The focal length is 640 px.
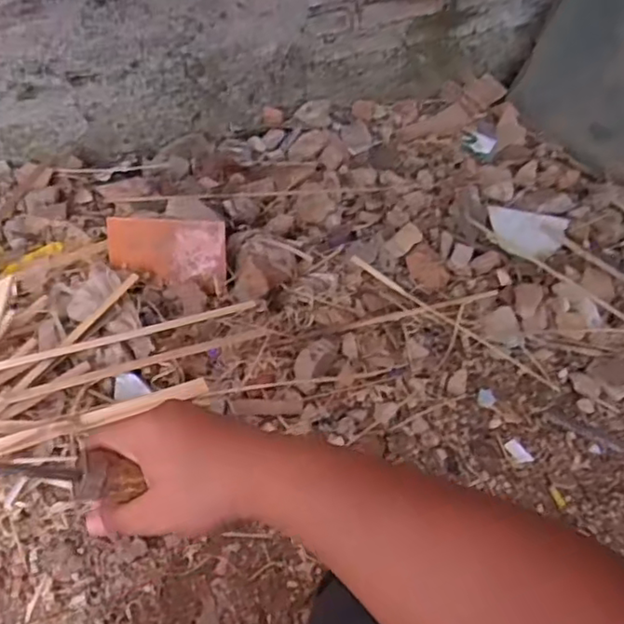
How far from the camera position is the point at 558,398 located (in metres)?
1.038

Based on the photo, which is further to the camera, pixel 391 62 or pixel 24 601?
pixel 391 62

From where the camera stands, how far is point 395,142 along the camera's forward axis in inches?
58.02

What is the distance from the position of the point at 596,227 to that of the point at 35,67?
1.160m

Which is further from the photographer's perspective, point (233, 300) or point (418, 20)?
point (418, 20)

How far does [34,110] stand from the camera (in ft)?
4.094

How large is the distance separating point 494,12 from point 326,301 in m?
0.944

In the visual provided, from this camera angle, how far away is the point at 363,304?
3.676ft

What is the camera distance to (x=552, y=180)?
4.746 ft

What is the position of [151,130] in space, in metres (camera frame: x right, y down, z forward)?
(-0.345, -0.389, 1.369)

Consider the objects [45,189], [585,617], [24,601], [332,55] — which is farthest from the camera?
[332,55]

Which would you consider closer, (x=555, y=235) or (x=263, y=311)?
(x=263, y=311)

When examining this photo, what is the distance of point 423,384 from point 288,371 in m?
0.219

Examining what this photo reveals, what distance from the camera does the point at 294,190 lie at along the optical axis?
1.320m

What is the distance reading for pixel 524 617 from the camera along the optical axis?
0.306 metres

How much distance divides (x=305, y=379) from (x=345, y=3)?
2.840 ft

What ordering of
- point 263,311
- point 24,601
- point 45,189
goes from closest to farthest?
point 24,601
point 263,311
point 45,189

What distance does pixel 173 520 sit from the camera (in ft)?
1.291

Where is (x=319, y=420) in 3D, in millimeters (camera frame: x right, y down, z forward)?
(12, 167, 982)

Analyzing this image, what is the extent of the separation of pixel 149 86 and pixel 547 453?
102.5 cm

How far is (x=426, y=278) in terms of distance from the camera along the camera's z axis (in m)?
1.144

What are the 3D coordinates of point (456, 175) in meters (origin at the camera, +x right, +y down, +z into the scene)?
(0.319, -0.301, 1.406)

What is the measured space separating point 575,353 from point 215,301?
2.039ft
